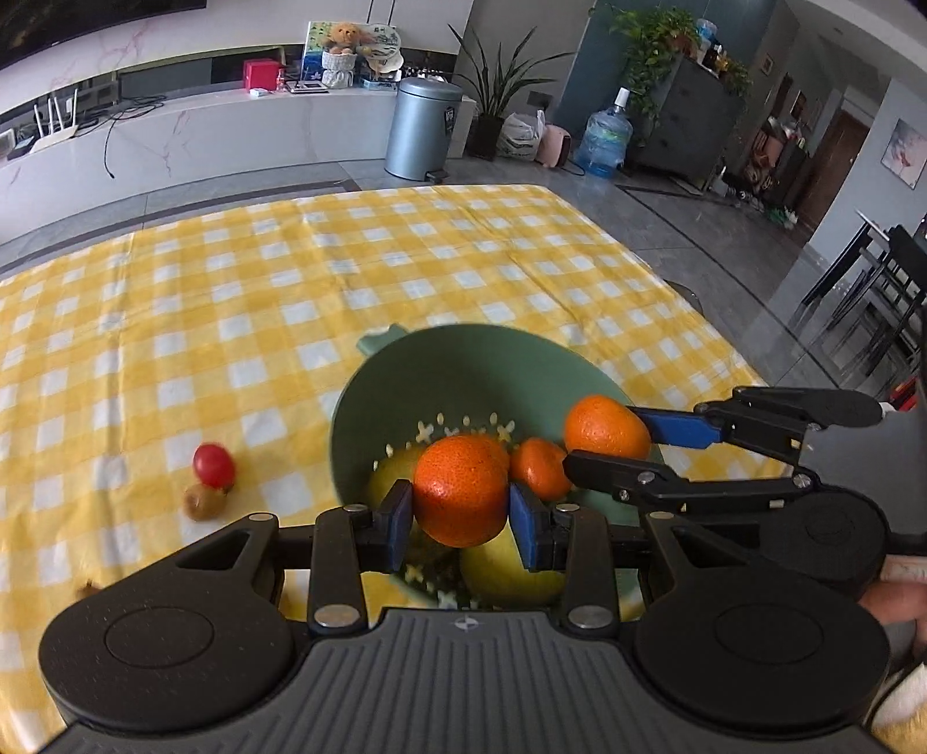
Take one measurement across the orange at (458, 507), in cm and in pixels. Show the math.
Actual size ≈ 4.1 cm
Edge pixels: (456, 548), (463, 434)
Apparent size = sqrt((463 - 456)^2 + (548 - 434)^2) = 114 px
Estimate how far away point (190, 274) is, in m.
0.371
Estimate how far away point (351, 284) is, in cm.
41.4
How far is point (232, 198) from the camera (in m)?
1.234
